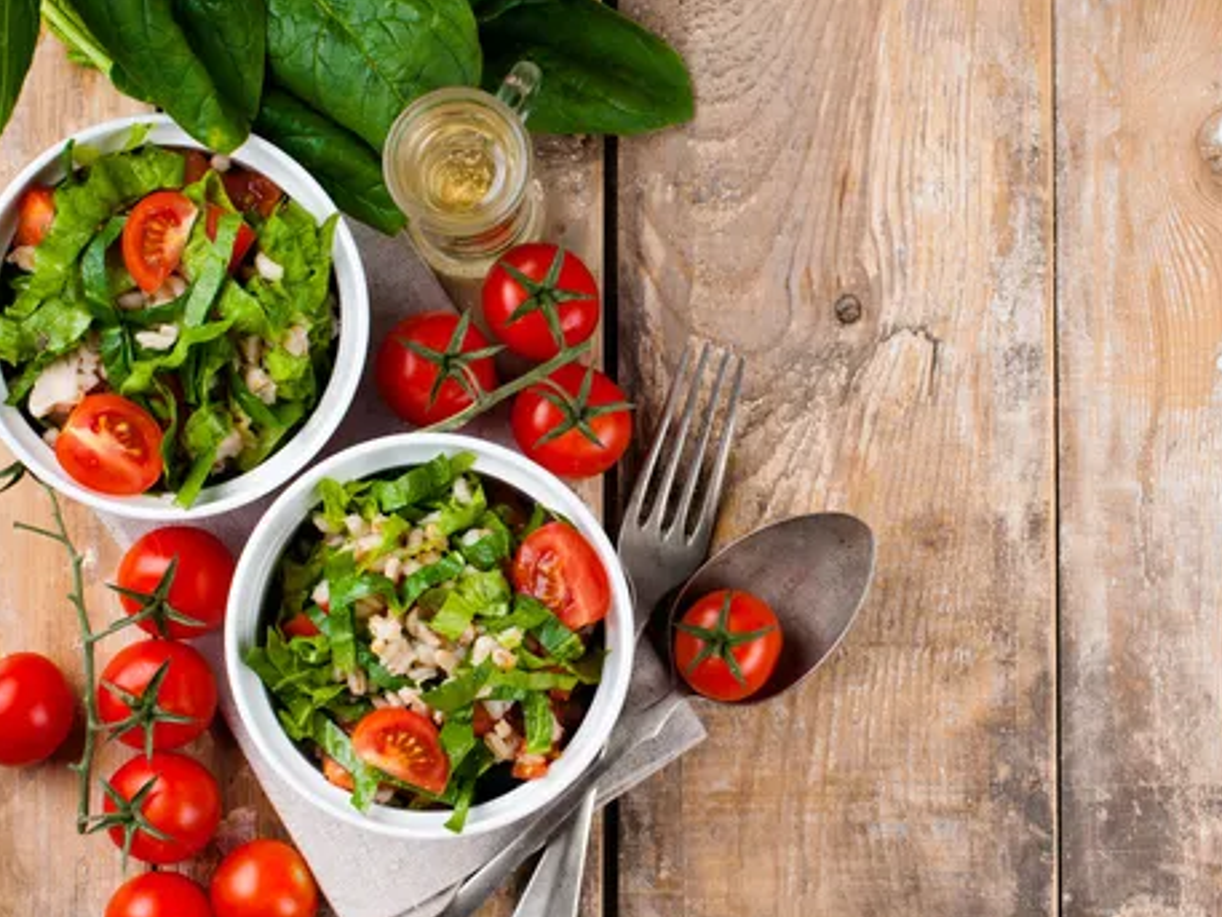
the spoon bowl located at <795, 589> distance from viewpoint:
713 millimeters.
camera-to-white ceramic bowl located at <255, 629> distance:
673 millimeters.
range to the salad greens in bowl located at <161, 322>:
667 millimeters.
